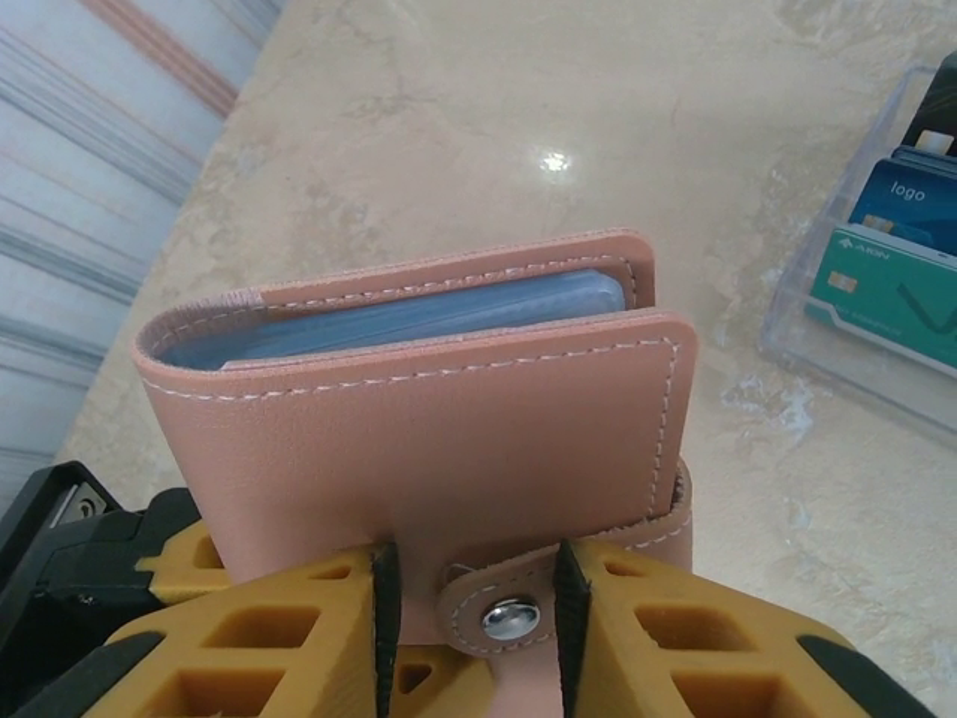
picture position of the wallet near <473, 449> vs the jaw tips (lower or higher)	higher
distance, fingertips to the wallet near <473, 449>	3 cm
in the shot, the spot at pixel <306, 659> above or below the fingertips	below
